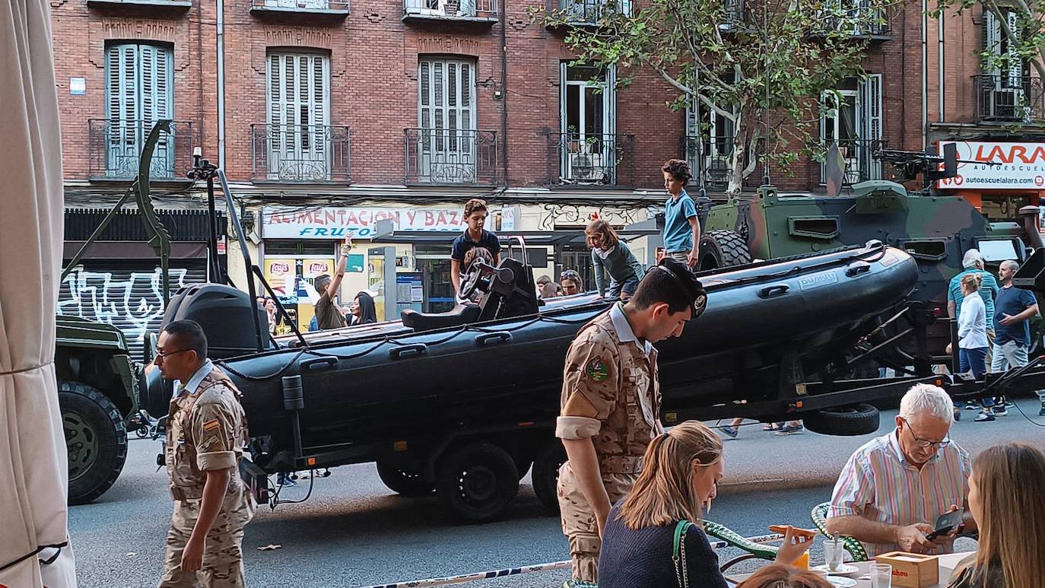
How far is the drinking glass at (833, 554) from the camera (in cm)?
427.7
